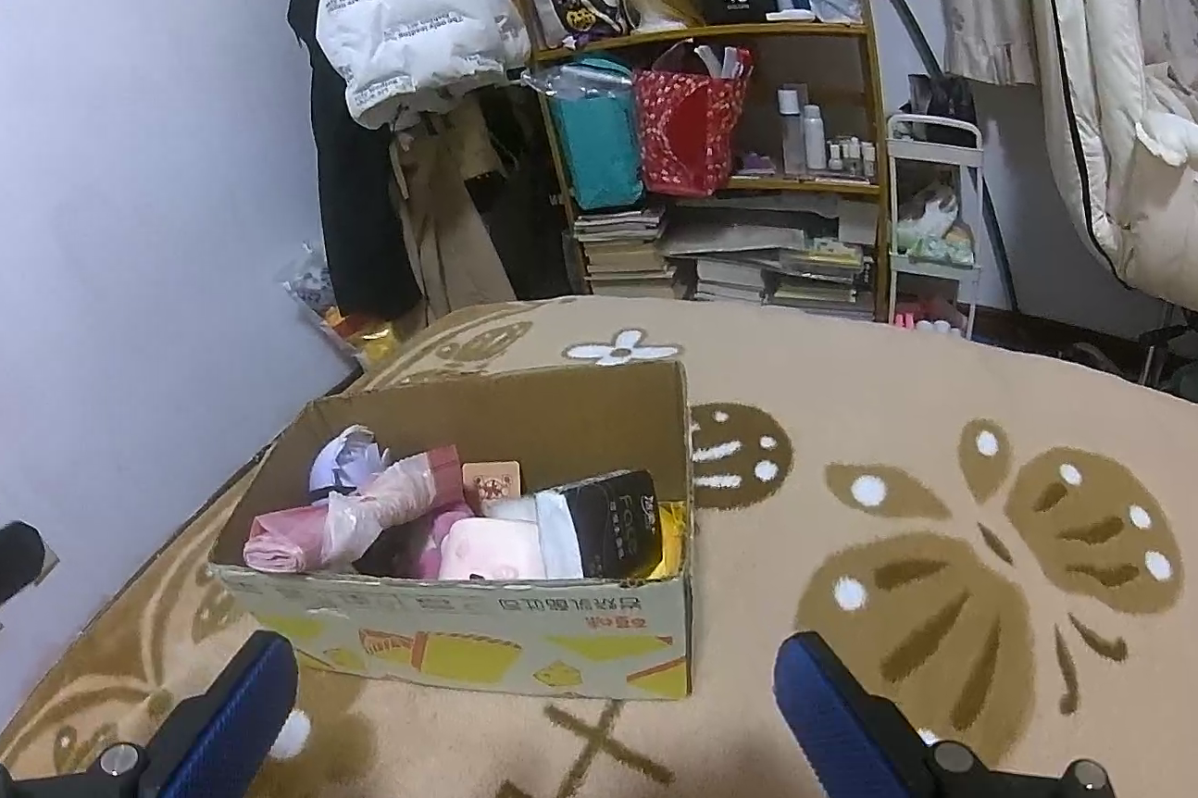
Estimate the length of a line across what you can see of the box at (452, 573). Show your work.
Physical size ≈ 17.9 cm
Opposite edges: (452, 378), (452, 687)
Apparent size = 687 - 378 = 309 px
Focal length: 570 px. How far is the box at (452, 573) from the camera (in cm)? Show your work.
Distance = focal length * physical size / apparent size = 570 * 17.9 / 309 = 33.0 cm
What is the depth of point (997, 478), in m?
0.311
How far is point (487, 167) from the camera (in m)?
1.163
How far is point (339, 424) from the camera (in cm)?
37.1
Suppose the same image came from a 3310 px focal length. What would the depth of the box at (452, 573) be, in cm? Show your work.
Distance = focal length * physical size / apparent size = 3310 * 17.9 / 309 = 191.7 cm
